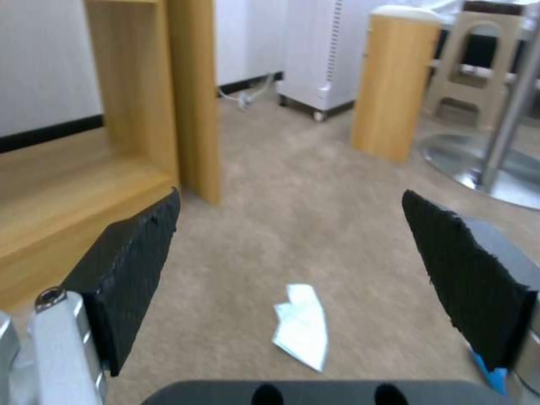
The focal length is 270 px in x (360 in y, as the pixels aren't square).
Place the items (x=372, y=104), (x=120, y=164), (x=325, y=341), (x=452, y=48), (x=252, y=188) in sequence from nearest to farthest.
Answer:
(x=325, y=341) < (x=120, y=164) < (x=252, y=188) < (x=372, y=104) < (x=452, y=48)

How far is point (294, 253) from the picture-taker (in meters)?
0.672

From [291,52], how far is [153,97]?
903mm

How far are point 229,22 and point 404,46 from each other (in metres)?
0.954

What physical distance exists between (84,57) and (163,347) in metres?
0.939

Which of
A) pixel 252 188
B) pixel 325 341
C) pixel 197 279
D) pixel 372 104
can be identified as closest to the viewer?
pixel 325 341

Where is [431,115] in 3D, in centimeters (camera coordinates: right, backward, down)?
(96.4, -162.8, -38.0)

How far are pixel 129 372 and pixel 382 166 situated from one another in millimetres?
971

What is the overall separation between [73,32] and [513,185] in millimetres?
1652

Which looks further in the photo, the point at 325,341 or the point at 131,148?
the point at 131,148

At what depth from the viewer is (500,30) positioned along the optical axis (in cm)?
143.2

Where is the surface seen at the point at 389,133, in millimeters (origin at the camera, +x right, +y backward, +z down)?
(466, -1070, -196)

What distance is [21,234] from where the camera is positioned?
515mm

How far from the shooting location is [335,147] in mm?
1172

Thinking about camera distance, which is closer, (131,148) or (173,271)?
(173,271)

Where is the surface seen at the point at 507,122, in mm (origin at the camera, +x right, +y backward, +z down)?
(891, -1019, -219)

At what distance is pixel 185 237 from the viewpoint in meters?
0.689

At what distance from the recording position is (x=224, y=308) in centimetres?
54.4

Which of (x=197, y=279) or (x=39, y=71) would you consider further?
(x=39, y=71)

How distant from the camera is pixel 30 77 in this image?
907mm

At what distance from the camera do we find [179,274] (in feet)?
1.965

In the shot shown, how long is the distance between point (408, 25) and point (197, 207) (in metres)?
0.825

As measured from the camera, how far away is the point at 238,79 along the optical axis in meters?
1.680
